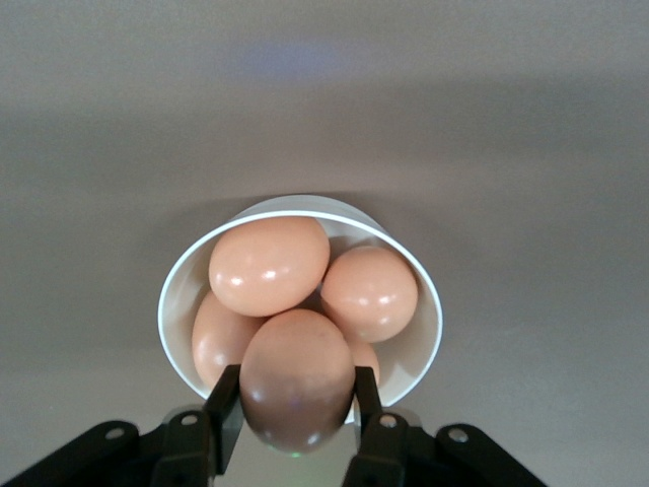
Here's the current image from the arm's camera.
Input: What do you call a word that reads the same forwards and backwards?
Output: A word that reads the same both ways is called a palindrome.
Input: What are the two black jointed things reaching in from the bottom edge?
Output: Gripper fingers
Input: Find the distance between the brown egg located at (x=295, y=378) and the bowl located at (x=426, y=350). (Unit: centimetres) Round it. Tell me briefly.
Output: Close to 7 centimetres.
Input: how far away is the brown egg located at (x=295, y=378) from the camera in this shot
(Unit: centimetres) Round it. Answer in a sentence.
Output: The depth is 13 centimetres.
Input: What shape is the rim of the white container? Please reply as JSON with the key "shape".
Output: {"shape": "round"}
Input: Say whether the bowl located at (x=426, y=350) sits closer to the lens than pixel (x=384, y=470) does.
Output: nope
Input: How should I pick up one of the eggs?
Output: Gently, without squeezing hard
